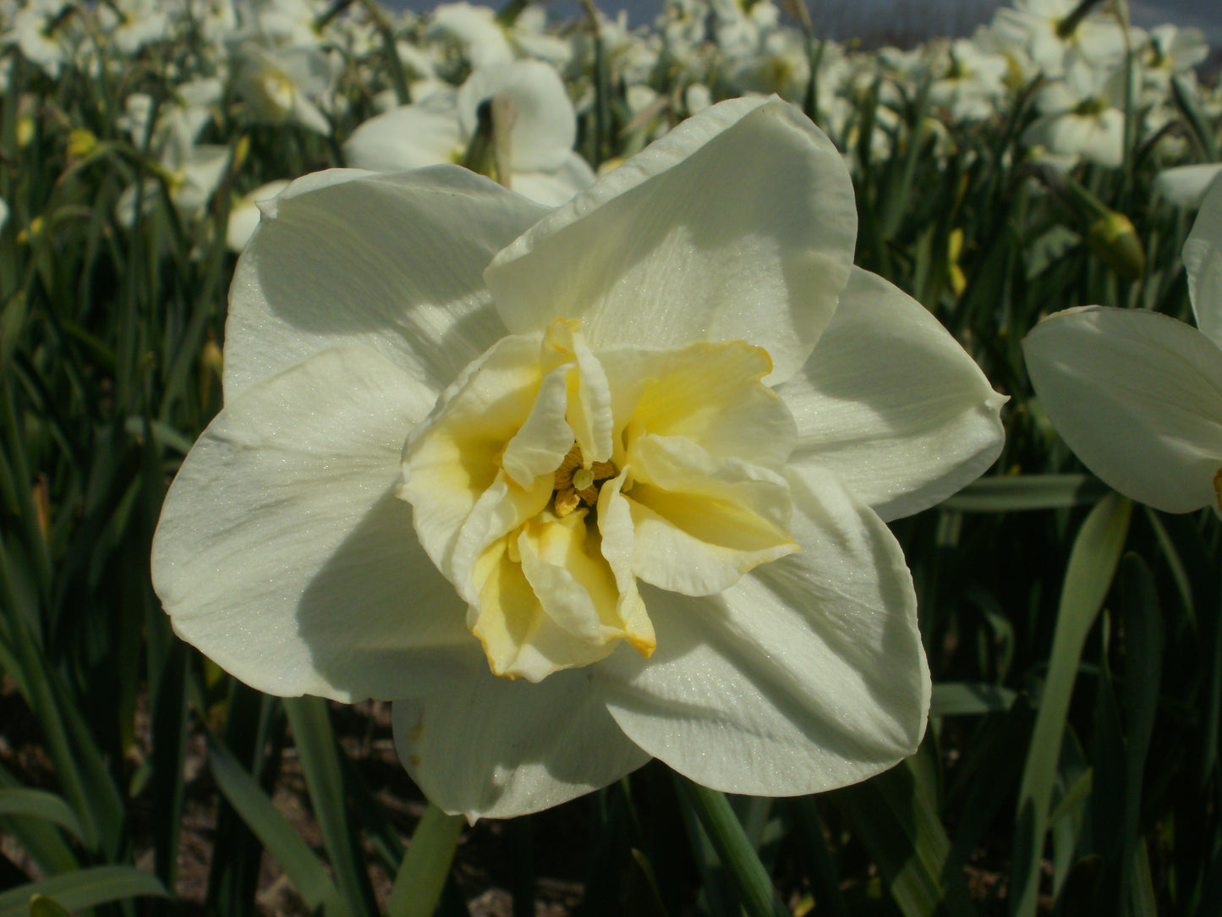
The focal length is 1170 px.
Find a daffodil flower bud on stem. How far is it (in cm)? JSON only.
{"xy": [1101, 227], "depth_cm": 24.6}
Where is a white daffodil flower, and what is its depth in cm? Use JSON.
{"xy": [581, 472], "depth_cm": 13.9}
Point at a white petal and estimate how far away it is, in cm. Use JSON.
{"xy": [698, 242], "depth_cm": 13.6}
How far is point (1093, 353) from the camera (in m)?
0.140
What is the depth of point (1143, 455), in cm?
14.3
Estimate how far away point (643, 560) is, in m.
0.129
